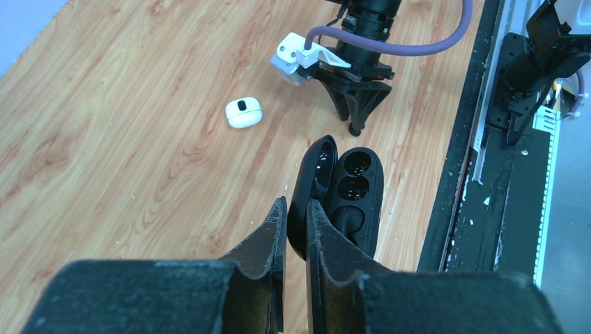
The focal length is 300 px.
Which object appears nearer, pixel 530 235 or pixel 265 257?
pixel 265 257

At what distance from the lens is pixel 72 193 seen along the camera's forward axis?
42.7cm

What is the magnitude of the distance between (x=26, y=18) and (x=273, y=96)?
1.371 ft

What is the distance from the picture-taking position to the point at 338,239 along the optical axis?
9.5 centimetres

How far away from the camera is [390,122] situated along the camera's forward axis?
0.484 m

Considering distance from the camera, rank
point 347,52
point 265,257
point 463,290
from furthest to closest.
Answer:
point 347,52 > point 265,257 > point 463,290

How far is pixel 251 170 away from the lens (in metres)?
0.449

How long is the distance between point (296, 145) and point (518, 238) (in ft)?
1.151

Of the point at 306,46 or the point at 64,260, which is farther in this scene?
the point at 64,260

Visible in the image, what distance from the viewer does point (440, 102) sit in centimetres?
49.9

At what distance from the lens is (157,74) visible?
0.493 m

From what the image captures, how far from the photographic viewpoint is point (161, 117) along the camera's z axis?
0.469 metres

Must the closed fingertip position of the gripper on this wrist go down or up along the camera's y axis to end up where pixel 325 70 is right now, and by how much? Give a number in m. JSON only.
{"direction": "up", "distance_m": 0.135}

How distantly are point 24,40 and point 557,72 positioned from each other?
2.692ft

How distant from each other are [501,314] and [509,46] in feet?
2.151

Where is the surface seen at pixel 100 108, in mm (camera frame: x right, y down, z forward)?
(-316, -97, 470)

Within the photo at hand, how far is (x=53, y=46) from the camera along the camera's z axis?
0.500 m

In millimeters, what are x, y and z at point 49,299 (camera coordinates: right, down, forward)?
(-27, 14, 32)

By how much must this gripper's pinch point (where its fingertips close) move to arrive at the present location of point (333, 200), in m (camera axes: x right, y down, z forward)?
(0.018, -0.002, 0.002)

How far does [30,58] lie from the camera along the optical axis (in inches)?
19.34

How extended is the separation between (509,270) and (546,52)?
0.302 m

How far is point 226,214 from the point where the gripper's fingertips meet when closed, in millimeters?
300

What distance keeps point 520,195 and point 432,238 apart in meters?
0.155

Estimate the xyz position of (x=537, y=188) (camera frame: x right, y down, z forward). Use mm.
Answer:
(361, 28, 455)

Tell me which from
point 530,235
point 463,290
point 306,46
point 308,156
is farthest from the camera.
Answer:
point 530,235

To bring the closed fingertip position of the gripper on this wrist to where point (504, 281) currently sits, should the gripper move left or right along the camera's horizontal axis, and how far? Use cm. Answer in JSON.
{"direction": "right", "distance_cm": 2.5}

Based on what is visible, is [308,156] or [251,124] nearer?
[308,156]
